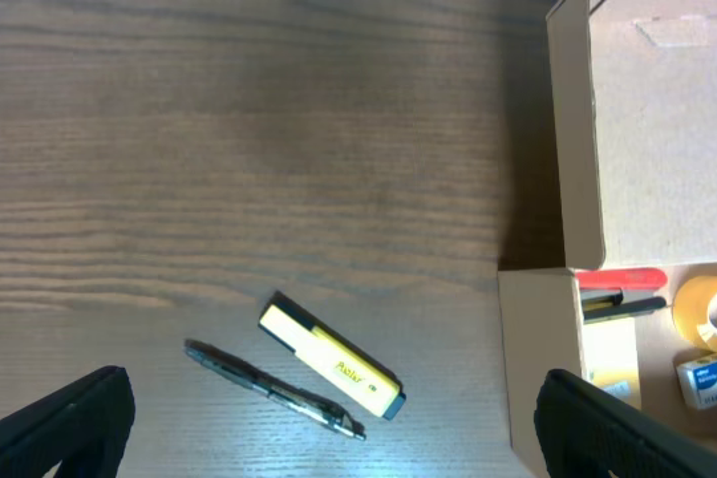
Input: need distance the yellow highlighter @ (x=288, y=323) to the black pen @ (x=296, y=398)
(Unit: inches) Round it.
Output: 2 in
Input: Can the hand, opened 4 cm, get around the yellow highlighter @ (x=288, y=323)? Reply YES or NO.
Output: YES
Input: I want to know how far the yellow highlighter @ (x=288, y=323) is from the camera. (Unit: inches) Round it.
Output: 12 in
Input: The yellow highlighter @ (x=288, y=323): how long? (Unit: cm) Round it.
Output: 12 cm
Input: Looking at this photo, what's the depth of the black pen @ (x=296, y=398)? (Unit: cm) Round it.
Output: 31 cm
